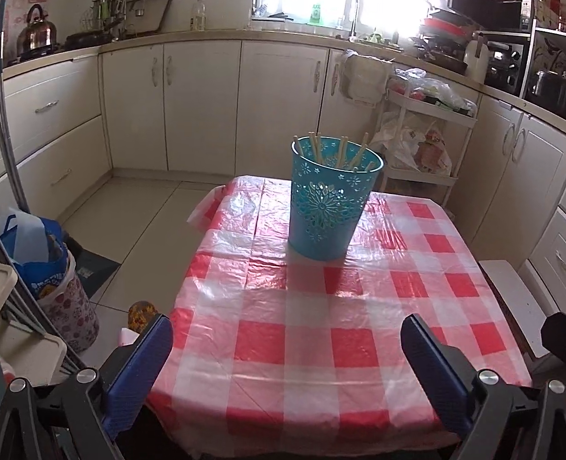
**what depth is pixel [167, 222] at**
45.9 inches

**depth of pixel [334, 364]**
11.3 inches

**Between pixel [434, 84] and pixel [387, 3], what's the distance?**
39.0 inches

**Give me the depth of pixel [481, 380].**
2.4 inches

